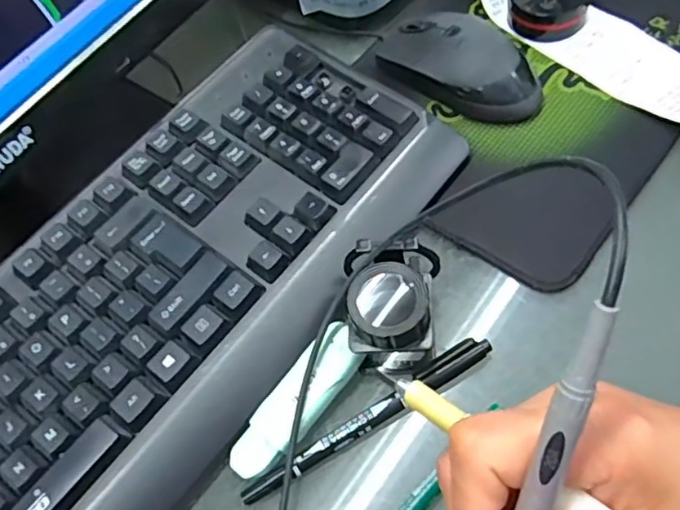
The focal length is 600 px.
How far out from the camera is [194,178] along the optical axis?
1.144ft

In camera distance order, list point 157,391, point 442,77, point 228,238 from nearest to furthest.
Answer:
point 157,391
point 228,238
point 442,77

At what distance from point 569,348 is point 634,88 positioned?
18.5 centimetres

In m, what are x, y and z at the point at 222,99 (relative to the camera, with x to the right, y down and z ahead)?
(-0.071, -0.095, 0.376)

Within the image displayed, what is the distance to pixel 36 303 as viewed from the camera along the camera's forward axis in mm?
323

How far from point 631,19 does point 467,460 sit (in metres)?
0.360

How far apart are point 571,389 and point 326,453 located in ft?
0.546

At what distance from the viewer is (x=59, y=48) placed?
0.339m

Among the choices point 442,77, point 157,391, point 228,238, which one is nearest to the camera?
point 157,391

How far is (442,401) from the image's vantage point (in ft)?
0.642

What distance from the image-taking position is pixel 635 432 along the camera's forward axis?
0.551ft

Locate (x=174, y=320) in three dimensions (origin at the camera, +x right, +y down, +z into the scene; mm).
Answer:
(-84, 34, 312)

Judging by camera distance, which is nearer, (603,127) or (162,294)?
(162,294)

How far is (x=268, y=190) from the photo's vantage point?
347 mm

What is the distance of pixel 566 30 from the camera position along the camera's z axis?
1.328 feet

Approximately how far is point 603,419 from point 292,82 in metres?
0.278

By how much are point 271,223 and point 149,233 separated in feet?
0.218

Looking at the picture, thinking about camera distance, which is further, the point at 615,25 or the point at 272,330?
the point at 615,25

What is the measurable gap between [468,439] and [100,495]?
0.193 meters

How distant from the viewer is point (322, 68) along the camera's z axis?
1.284 ft

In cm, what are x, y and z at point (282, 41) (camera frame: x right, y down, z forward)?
(-3.6, -13.8, 39.9)

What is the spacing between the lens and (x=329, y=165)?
13.72 inches

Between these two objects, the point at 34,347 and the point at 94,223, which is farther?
the point at 94,223
